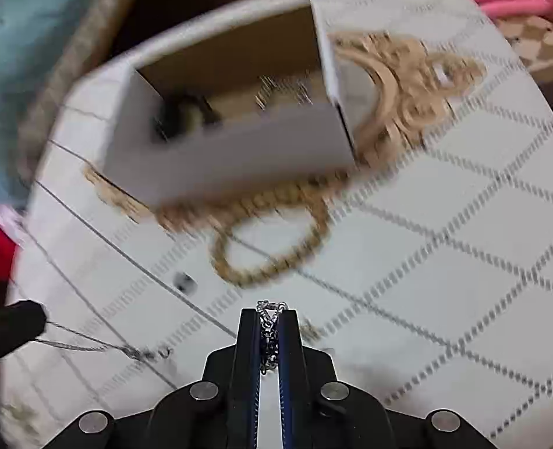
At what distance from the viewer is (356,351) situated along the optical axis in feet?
0.647

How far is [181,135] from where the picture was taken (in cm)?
32.0

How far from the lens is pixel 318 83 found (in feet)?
0.949

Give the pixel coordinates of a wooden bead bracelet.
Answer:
(270,241)

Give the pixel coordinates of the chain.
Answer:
[135, 353]

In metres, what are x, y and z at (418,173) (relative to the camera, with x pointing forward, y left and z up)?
(0.228, -0.096, 0.034)

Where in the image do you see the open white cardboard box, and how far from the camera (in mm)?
(236, 159), 234 mm

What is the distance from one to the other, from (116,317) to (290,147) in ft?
0.636

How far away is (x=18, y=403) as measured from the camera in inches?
10.70

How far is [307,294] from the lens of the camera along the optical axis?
0.222 meters

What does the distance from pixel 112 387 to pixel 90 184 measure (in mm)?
219

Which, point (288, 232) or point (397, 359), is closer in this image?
point (397, 359)

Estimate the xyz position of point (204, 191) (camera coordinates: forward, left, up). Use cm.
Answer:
(26.9, 5.5, 2.5)

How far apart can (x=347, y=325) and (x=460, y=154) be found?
0.138 m

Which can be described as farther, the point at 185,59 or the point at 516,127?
the point at 185,59

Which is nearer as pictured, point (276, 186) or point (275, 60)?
point (276, 186)

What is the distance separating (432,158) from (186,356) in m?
0.219

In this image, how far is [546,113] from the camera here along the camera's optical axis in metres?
0.206

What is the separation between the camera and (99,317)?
0.901 ft

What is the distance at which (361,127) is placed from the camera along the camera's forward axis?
0.849ft
